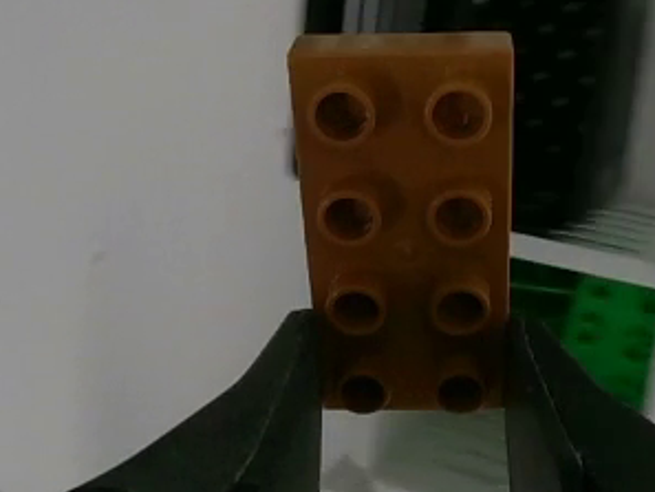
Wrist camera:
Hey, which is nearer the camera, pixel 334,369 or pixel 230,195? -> pixel 334,369
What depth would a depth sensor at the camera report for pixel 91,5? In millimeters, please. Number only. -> 394
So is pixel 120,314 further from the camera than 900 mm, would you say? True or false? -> false
